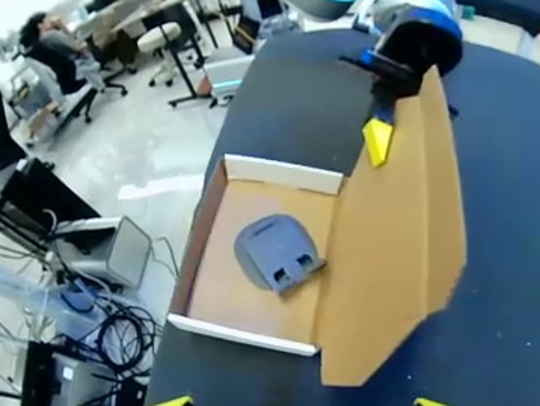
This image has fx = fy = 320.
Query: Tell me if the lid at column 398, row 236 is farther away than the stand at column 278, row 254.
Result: No
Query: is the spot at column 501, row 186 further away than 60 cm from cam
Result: No
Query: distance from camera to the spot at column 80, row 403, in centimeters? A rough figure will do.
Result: 77
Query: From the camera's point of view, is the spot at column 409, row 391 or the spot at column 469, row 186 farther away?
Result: spot at column 469, row 186
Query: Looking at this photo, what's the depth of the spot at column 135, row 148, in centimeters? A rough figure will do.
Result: 192
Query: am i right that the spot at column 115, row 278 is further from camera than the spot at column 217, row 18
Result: No
